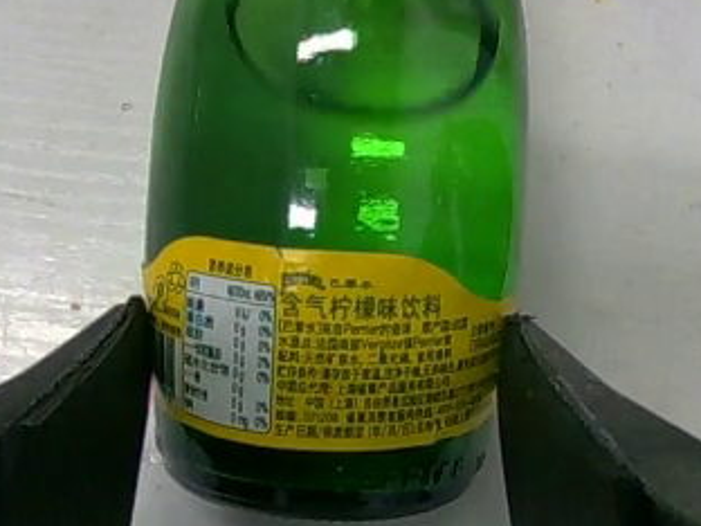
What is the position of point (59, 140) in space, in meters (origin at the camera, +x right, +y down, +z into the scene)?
(-0.067, -0.028, 0.203)

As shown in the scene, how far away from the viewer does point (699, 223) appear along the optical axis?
0.719 feet

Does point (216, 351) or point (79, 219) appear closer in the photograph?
point (216, 351)

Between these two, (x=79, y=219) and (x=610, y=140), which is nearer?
(x=79, y=219)

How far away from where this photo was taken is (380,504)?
134mm

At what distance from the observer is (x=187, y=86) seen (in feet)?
0.458

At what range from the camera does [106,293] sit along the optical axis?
19.6 cm

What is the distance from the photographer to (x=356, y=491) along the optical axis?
132mm

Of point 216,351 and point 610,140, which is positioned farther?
point 610,140

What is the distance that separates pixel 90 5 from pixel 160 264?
0.331 ft

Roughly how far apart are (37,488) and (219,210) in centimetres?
5.4

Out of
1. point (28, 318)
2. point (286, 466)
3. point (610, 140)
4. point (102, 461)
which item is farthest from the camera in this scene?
point (610, 140)

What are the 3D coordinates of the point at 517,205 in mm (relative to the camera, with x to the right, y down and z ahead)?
(27, -9, 143)

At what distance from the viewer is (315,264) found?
12.9 centimetres

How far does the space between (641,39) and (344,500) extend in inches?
6.17

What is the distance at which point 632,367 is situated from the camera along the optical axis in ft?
0.681

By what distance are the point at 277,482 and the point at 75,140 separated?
0.353ft

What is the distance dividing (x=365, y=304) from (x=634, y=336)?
0.343ft

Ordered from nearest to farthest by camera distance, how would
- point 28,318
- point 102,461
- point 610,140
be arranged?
1. point 102,461
2. point 28,318
3. point 610,140

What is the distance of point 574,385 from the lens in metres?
0.108

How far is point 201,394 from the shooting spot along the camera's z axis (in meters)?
0.134

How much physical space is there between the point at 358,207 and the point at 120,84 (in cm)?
10.2

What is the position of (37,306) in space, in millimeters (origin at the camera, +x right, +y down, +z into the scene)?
(-68, 9, 193)
